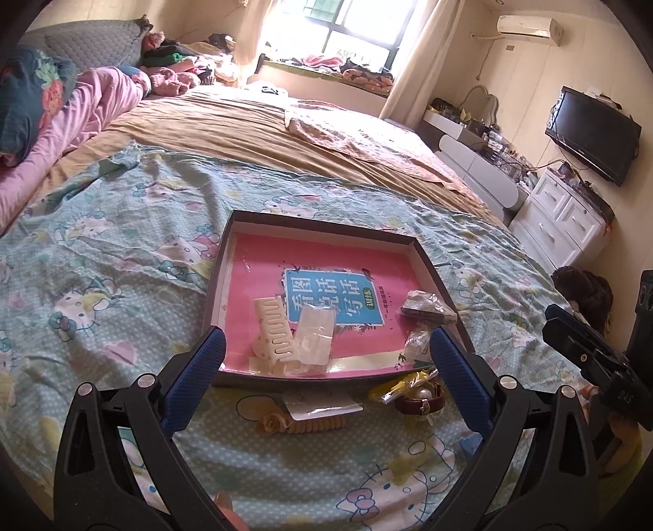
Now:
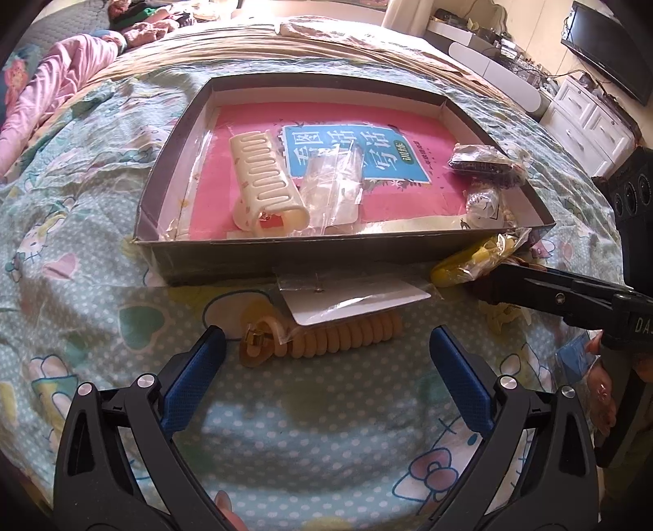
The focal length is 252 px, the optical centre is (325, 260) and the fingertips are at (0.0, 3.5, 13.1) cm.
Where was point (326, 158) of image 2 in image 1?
[313, 311]
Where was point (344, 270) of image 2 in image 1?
[318, 390]
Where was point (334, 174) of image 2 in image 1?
[317, 329]
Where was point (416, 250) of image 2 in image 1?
[360, 381]
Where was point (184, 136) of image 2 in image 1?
[217, 275]
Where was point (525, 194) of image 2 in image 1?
[457, 329]
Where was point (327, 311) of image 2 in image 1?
[307, 414]
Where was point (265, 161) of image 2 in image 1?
[278, 324]
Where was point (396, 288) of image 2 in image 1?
[346, 402]
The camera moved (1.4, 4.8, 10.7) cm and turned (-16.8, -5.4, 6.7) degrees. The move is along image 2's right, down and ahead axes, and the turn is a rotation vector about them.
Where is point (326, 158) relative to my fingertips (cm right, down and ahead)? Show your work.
Match in image 1: (313, 311)
Lens distortion: too large to triangulate
Depth ≈ 16.8 cm
Right of the camera ≈ 0.0 cm
Down from the camera ≈ -7.2 cm
From the fingertips = (right, down, depth) - fingertips = (0.0, -7.2, 16.8) - (0.0, 3.5, 13.1) = (0.0, -10.7, 3.7) cm
Between the fingers? no
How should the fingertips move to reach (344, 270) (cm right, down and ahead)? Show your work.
Match in image 1: (318, 390)
Lens distortion: too large to triangulate
Depth ≈ 13.0 cm
Right of the camera = (x - centre x) · depth / focal length = (344 - 325) · 13.0 / 252 = 1.0 cm
Down from the camera = (y - centre y) · depth / focal length = (270 - 260) · 13.0 / 252 = 0.5 cm
From the fingertips = (right, down, depth) - fingertips = (1.0, 0.5, 13.0) - (0.0, 3.5, 13.1) = (1.0, -3.0, -0.1) cm
Between the fingers? no
